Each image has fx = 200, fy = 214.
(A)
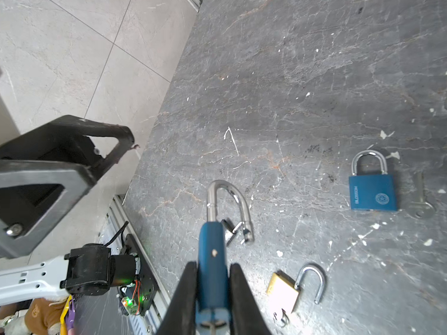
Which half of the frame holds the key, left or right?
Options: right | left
right
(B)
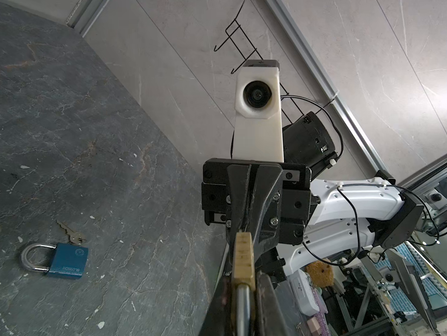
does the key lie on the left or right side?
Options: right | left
left
